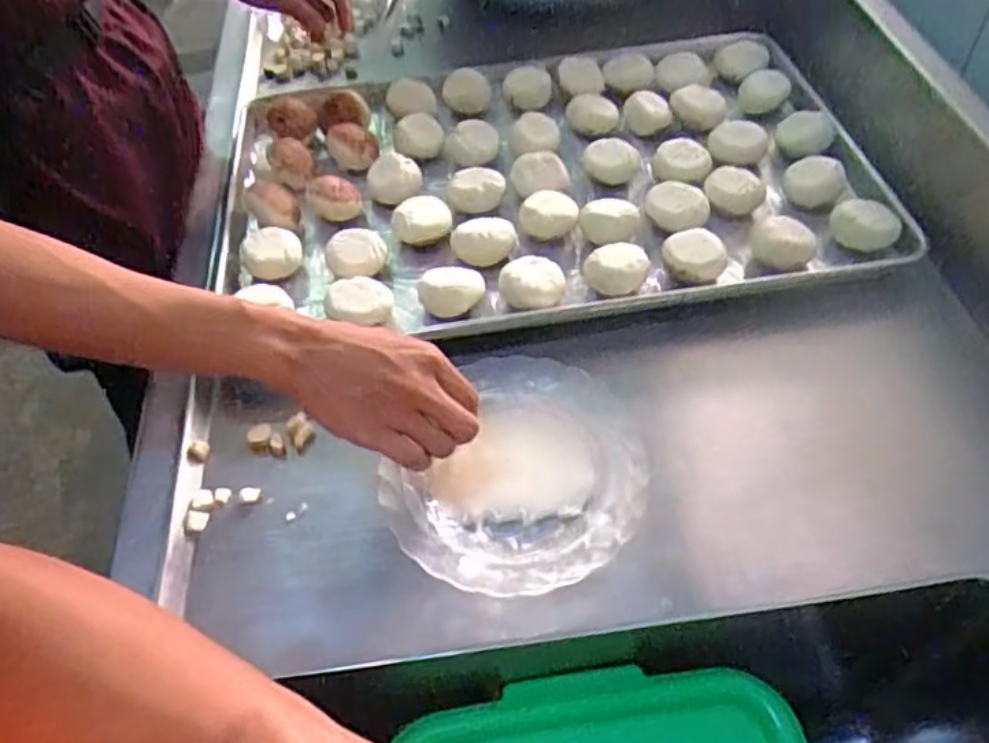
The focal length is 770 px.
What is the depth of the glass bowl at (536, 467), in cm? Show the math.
Opposite edges: (377, 477), (649, 477)
Real size ≈ 19.7 cm
Apparent size = 649 - 377 = 272 px
Depth = focal length * real size / apparent size = 770 * 19.7 / 272 = 55.8 cm
